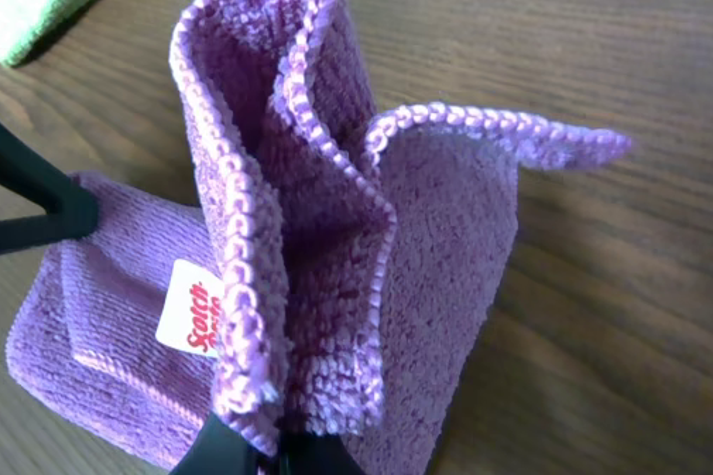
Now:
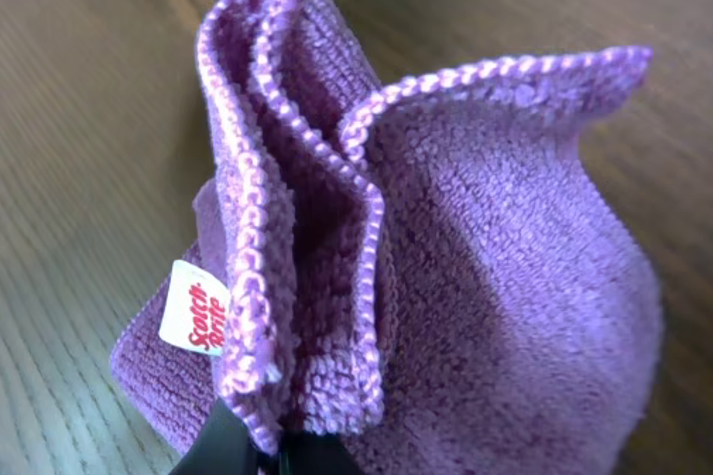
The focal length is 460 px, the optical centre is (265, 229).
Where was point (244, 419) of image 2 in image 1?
on the gripper
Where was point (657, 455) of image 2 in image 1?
hidden
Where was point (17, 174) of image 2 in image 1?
out of view
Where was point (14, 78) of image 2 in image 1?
out of view
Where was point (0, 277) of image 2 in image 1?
out of view
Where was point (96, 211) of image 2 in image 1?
out of view
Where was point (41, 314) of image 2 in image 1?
out of view
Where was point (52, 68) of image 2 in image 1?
out of view
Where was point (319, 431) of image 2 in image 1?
on the gripper
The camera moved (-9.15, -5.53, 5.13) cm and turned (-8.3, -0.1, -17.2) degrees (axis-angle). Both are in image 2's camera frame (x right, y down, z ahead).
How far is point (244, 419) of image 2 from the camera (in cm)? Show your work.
Same point in image 1: it moves with the camera, so can't triangulate
Estimated depth: about 6.7 cm
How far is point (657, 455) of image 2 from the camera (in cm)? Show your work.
Same point in image 1: hidden, so can't triangulate
Estimated depth: about 14.0 cm
